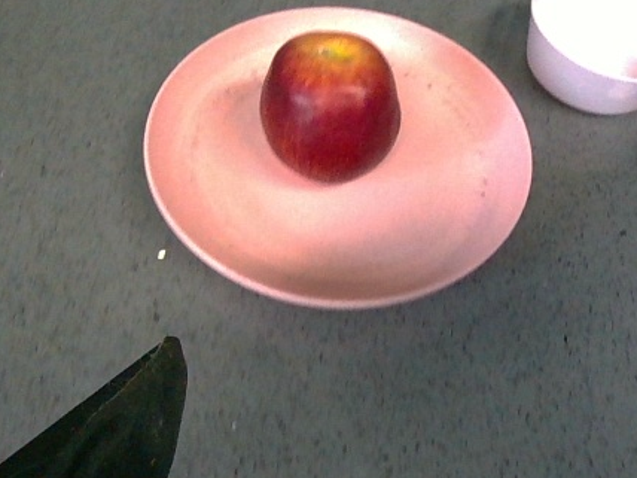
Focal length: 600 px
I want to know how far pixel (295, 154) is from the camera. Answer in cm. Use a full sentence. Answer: In camera coordinates, pixel (295, 154) has a depth of 31.8 centimetres.
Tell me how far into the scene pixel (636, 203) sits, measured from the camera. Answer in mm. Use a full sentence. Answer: Pixel (636, 203) appears at a camera distance of 356 millimetres.
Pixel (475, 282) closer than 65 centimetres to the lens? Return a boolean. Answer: True
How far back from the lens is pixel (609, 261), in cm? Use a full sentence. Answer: The distance from the camera to pixel (609, 261) is 33.1 centimetres.
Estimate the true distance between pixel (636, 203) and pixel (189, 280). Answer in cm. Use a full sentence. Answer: From pixel (636, 203) to pixel (189, 280) it is 27.2 centimetres.
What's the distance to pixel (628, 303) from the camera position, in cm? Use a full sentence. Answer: Pixel (628, 303) lies at roughly 31.6 centimetres from the camera.
